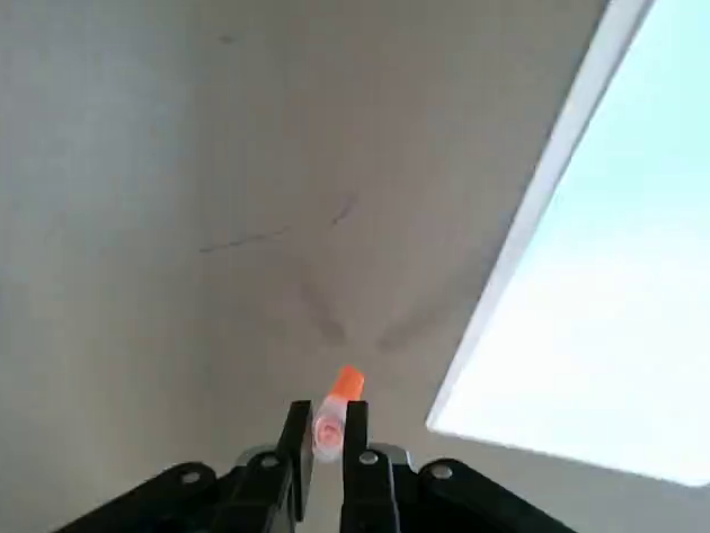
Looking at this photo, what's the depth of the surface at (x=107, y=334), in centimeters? The depth is 32.2 cm.
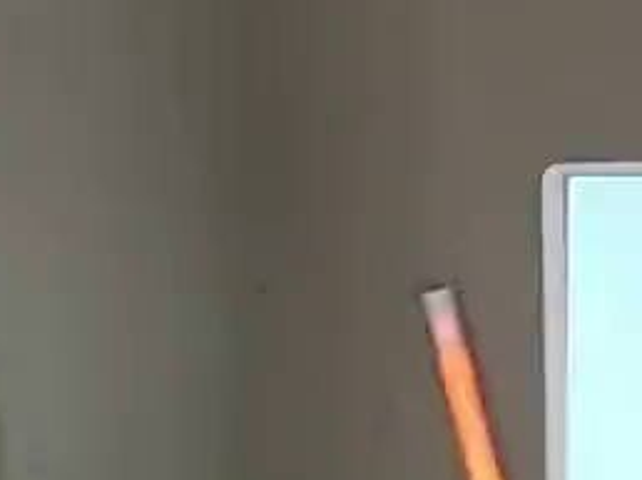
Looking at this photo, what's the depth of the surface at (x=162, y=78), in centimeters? The depth is 53.3 cm.
